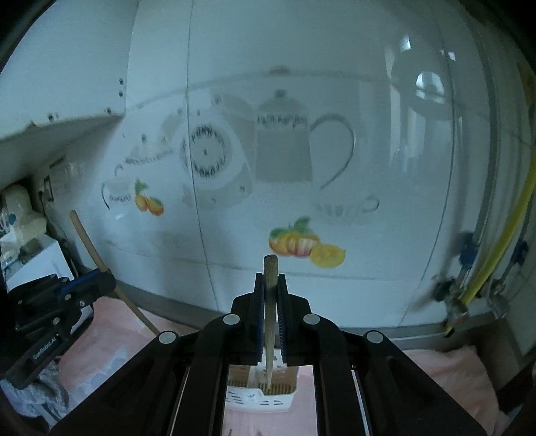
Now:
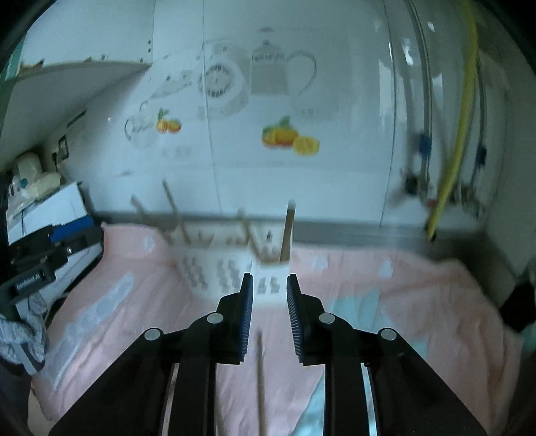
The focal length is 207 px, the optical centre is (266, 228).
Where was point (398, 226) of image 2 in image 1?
[416, 326]
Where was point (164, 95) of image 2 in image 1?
[141, 161]
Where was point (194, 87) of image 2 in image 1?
[176, 156]
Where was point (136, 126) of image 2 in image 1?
[113, 194]
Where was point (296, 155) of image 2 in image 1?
[314, 266]
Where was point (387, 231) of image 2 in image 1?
[403, 331]
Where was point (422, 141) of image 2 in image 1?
[467, 247]
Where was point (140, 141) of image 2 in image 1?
[119, 213]
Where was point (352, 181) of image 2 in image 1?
[377, 292]
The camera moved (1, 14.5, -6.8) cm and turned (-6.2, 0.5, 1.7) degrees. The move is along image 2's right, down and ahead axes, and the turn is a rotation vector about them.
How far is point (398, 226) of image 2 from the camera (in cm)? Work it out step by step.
Same point in image 1: (416, 326)
Lens distortion: too large to triangulate
Estimated depth ~ 35.9 cm
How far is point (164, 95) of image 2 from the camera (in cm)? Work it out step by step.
Same point in image 1: (141, 161)
Lens distortion: too large to triangulate
Estimated depth ~ 31.3 cm
